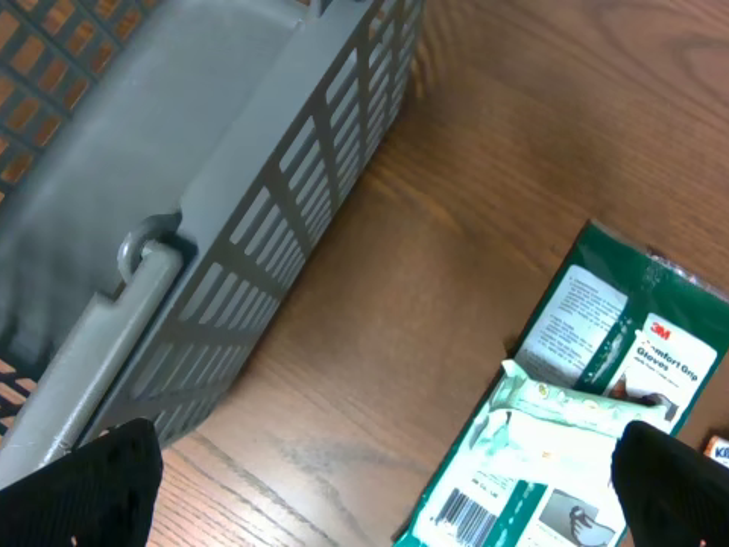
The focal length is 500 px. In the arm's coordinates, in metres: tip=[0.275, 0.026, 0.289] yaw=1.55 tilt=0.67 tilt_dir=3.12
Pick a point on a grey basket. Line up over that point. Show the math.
Grey basket: pixel (107, 234)
Spot straight below the gripper: (378, 400)
Error right in the picture ≈ -0.221 m
Error up in the picture ≈ 0.127 m
Picture right, in the arm's axes = (cos(yaw), sin(yaw)) = (cos(1.55), sin(1.55)) = (0.021, 1.000)
Picture up, in the arm's axes = (-sin(yaw), cos(yaw)) = (-1.000, 0.021)
Move = error right × picture right + error up × picture up = -0.221 × (0.021, 1.000) + 0.127 × (-1.000, 0.021) = (-0.132, -0.218) m
Goal = tip + move = (0.275, 0.026) + (-0.132, -0.218) = (0.143, -0.192) m
Length of the move = √((-0.132)² + (-0.218)²) = 0.255 m
Already lined up (within 0.02 m)? 0.255 ≥ 0.02, so no
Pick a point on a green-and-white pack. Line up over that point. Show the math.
Green-and-white pack: pixel (632, 327)
Spot straight below the gripper: (378, 400)
Error right in the picture ≈ 0.197 m
Error up in the picture ≈ 0.057 m
Picture right, in the arm's axes = (cos(yaw), sin(yaw)) = (cos(1.55), sin(1.55)) = (0.021, 1.000)
Picture up, in the arm's axes = (-sin(yaw), cos(yaw)) = (-1.000, 0.021)
Move = error right × picture right + error up × picture up = 0.197 × (0.021, 1.000) + 0.057 × (-1.000, 0.021) = (-0.053, 0.198) m
Goal = tip + move = (0.275, 0.026) + (-0.053, 0.198) = (0.222, 0.224) m
Length of the move = √((-0.053)² + 0.198²) = 0.205 m
Already lined up (within 0.02 m)? 0.205 ≥ 0.02, so no
